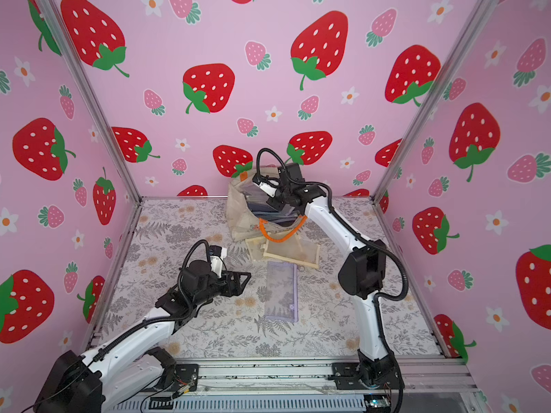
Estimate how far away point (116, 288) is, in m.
0.954
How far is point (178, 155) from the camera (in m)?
1.091
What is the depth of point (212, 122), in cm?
97.1
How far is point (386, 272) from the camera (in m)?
0.986
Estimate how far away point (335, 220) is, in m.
0.624
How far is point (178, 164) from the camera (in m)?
1.128
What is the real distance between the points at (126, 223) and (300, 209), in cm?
86.9
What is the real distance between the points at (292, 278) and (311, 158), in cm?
53.1
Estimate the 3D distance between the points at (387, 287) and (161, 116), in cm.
107.1
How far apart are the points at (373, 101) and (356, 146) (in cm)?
18.4
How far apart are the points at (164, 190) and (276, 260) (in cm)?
65.1
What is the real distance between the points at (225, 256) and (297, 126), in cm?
60.3
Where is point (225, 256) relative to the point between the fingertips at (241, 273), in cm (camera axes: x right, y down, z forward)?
-4.5, -6.3, -5.7
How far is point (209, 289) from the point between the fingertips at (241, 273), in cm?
15.0
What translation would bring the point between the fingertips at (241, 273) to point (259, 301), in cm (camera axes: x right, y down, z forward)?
6.6, 12.3, 10.8
